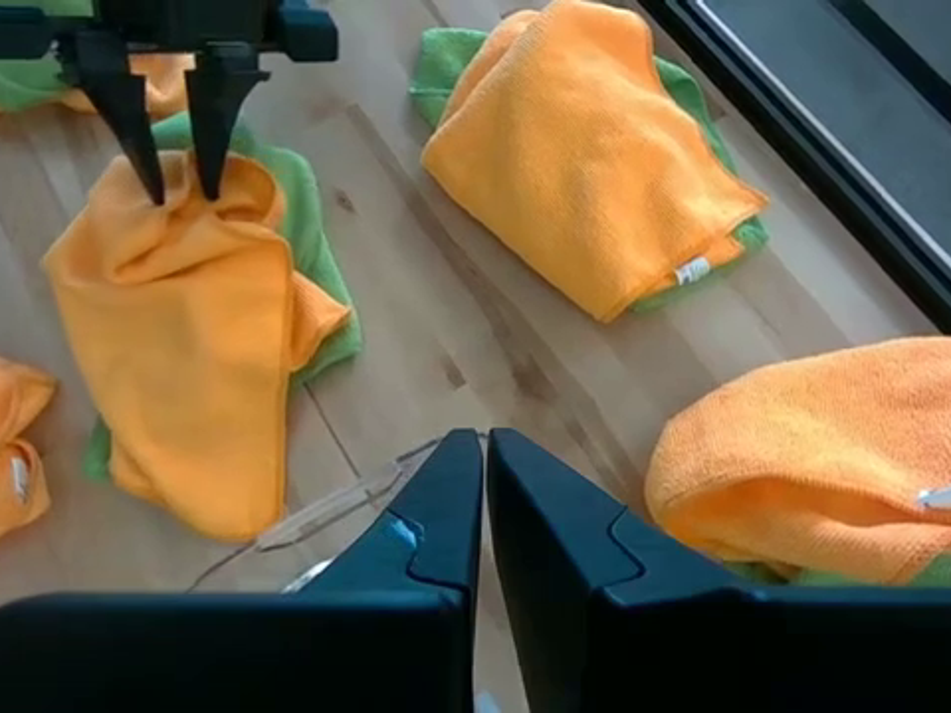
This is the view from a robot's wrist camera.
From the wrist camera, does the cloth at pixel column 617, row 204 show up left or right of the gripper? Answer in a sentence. The side of the gripper that the cloth at pixel column 617, row 204 is on is the right.
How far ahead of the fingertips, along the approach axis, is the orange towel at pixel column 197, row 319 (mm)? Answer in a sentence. The fingertips would draw even with the orange towel at pixel column 197, row 319 after a forward move of 258 millimetres.
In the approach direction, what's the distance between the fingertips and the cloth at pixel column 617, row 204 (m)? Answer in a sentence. Ignoring sideways offset, the cloth at pixel column 617, row 204 is ahead of the fingertips along the approach axis by 0.28 metres.
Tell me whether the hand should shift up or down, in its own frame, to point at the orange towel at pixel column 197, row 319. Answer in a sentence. For pointing at the orange towel at pixel column 197, row 319, the required vertical shift in the gripper's own frame is down.
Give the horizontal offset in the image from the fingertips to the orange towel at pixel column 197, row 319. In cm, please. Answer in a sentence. I need to move sideways to line up with the orange towel at pixel column 197, row 319, and the move is 15 centimetres to the left.
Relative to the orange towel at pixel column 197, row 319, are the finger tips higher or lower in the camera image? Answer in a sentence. In the camera image, the finger tips appear lower than the orange towel at pixel column 197, row 319.
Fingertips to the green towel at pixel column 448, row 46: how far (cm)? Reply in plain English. Straight-line range from the fingertips to the green towel at pixel column 448, row 46: 45 centimetres.
